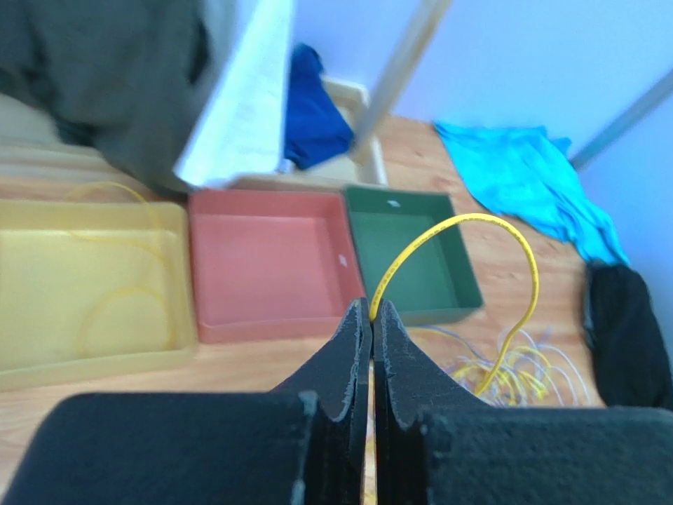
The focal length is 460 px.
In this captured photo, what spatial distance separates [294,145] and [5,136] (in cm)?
35.6

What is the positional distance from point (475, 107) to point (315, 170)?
1.195 feet

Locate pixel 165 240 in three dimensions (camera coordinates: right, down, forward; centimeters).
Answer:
(-21.2, -1.5, 58.9)

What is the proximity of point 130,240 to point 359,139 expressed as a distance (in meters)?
0.367

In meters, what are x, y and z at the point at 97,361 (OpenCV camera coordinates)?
(-0.227, 0.104, 0.452)

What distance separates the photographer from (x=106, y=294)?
0.536 metres

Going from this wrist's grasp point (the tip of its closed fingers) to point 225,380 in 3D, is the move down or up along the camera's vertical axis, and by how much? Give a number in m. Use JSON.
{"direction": "down", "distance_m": 0.126}

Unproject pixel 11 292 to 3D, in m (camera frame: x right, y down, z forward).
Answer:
(-0.341, 0.043, 0.506)

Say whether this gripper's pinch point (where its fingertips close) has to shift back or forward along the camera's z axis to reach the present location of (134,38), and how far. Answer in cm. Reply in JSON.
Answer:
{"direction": "forward", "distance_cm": 23.2}

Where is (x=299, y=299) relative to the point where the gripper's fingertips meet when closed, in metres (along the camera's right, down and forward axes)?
(-0.060, 0.041, 0.462)

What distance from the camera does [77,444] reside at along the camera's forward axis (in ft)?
0.106

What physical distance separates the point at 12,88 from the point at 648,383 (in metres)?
1.010

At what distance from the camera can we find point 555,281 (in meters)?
0.791

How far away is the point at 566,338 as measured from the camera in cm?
73.5

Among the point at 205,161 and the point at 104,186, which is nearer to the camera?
the point at 205,161

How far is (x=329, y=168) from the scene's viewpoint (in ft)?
2.408

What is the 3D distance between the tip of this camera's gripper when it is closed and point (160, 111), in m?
0.340

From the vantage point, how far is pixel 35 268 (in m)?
0.526

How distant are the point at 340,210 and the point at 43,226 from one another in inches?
13.84

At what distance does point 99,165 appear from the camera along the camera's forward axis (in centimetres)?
57.0

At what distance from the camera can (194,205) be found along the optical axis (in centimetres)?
58.2

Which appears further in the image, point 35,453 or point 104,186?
point 104,186

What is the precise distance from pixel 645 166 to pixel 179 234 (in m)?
0.888

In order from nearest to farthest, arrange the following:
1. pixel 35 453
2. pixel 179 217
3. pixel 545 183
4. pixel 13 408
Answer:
pixel 35 453 < pixel 13 408 < pixel 179 217 < pixel 545 183

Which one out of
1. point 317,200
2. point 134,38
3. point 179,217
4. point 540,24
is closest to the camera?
point 134,38

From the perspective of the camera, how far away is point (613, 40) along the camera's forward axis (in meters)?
0.747

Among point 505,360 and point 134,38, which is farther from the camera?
point 505,360
